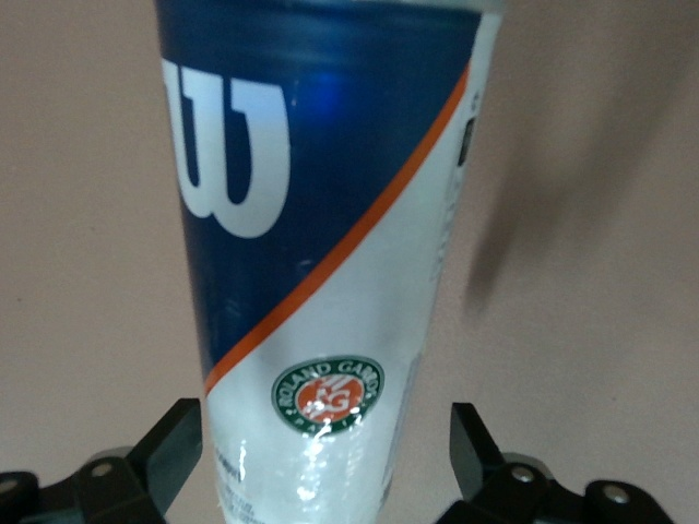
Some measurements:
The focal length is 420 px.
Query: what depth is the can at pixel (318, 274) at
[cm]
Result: 8.6 centimetres
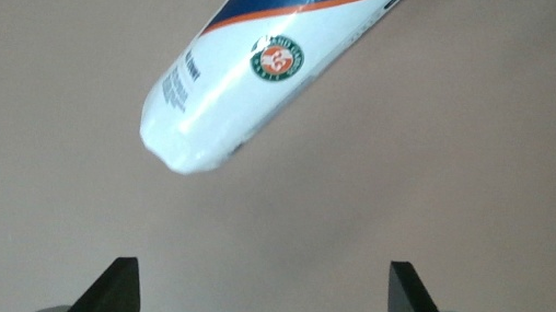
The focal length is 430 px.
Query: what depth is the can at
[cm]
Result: 22.6 centimetres
